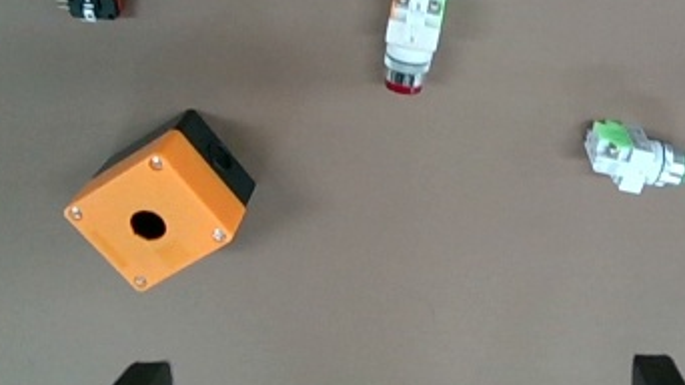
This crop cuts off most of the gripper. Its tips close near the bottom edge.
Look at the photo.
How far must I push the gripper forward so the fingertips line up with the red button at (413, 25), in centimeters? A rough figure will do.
29 centimeters
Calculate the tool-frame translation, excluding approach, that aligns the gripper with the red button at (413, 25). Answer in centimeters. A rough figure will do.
2 centimeters left, 7 centimeters up
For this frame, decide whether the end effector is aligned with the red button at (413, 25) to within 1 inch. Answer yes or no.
No
